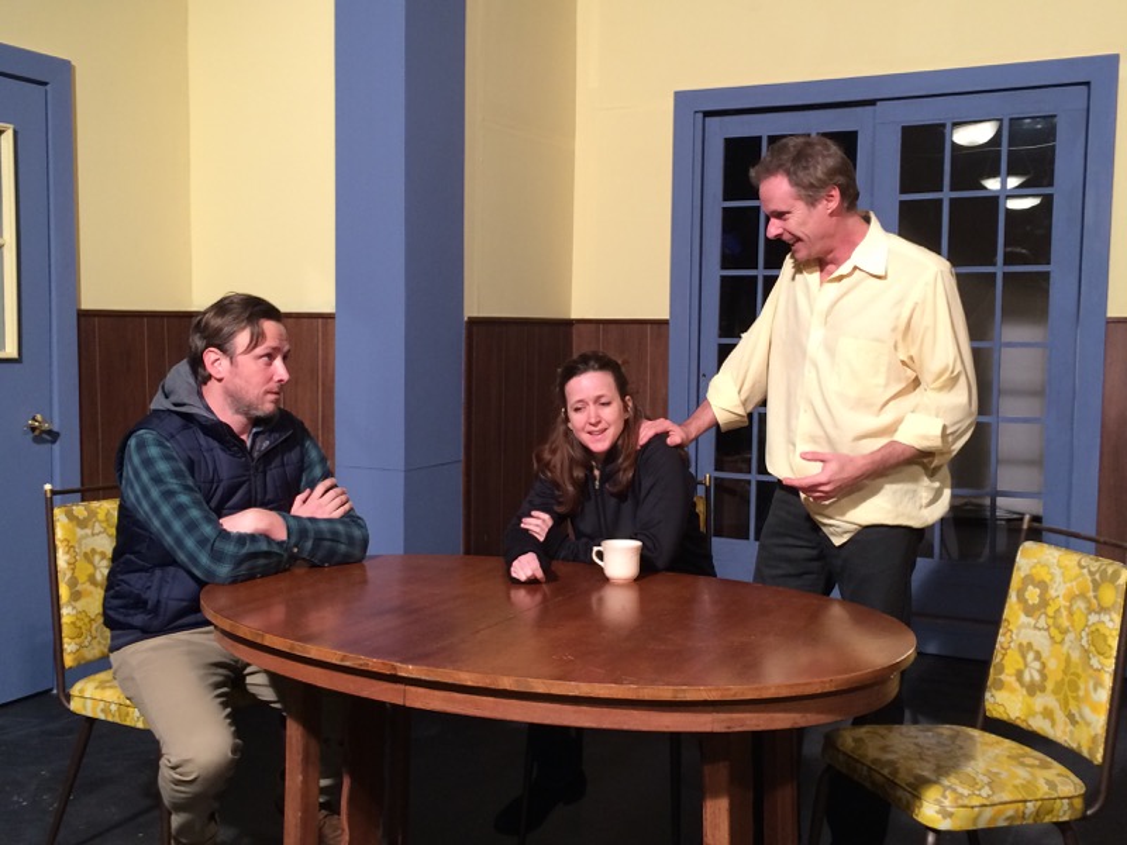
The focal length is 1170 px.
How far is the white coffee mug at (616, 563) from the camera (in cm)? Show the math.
Opposite edges: (591, 557), (640, 557)
Actual size ~ 10.4 cm
Size in pixels = 640 - 591 = 49 px
Distance = focal length * actual size / size in pixels = 1170 * 10.4 / 49 = 248.3 cm
